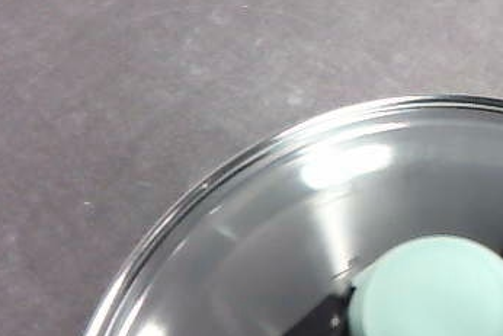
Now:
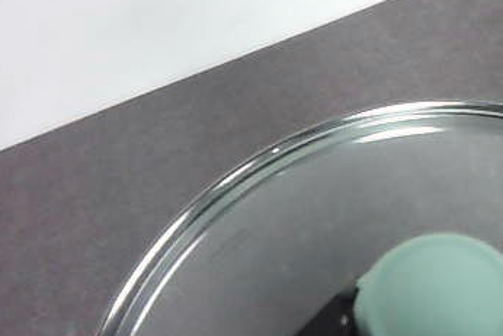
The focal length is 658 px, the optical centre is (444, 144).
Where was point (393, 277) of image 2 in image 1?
moved
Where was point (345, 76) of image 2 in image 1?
out of view
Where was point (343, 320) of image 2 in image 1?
on the gripper
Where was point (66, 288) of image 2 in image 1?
out of view
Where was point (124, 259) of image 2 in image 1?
out of view
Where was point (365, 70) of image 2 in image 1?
out of view
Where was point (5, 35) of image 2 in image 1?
out of view
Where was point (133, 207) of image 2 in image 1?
out of view
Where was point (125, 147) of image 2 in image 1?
out of view
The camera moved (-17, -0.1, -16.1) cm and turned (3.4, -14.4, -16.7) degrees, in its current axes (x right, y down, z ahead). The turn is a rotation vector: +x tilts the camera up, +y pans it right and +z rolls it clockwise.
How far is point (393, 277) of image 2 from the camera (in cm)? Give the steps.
In image 1: it moved, so can't triangulate
Depth ~ 10.9 cm
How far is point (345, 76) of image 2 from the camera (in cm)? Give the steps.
In image 1: out of view, so can't triangulate
Depth ~ 59.4 cm
